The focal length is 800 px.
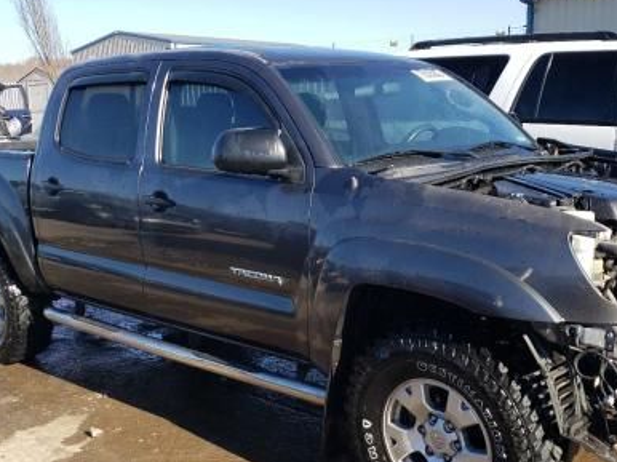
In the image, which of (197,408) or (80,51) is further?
(80,51)

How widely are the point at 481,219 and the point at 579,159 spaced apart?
1.48m

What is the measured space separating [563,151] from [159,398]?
2.84m

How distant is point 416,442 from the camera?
126 inches

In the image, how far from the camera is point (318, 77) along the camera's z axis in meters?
3.90

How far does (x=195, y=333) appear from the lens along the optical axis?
4147 millimetres

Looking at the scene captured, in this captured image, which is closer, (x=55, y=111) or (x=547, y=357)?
(x=547, y=357)

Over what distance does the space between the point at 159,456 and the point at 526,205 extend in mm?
2367

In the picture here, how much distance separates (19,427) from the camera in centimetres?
461

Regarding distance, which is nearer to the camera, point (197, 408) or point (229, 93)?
point (229, 93)

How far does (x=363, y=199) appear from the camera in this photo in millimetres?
3247

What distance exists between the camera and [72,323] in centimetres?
498

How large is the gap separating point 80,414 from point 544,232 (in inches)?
123

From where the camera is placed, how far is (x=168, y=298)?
417 cm

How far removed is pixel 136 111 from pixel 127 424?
1760 millimetres

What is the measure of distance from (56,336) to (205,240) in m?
3.01

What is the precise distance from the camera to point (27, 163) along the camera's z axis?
5064 mm

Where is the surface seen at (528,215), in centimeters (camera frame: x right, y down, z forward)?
(80, -6, 288)

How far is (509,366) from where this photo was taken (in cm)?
293

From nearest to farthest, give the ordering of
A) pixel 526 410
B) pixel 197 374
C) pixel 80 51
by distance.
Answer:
pixel 526 410 < pixel 197 374 < pixel 80 51

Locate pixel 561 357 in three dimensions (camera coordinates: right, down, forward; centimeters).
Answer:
(94, 47, 291)

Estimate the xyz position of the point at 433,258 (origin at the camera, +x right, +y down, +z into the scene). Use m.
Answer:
(0.47, 0.10, 2.96)

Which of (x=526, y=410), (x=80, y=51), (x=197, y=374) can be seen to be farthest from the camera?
(x=80, y=51)
